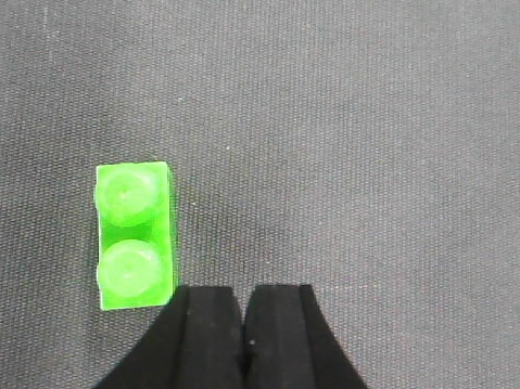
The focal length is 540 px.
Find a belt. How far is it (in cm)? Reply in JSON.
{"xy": [420, 95], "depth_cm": 27.2}
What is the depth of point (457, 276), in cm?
26.1
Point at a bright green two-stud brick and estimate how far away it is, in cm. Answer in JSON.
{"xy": [135, 237], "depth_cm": 21.4}
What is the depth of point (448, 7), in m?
0.280
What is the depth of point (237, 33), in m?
0.271
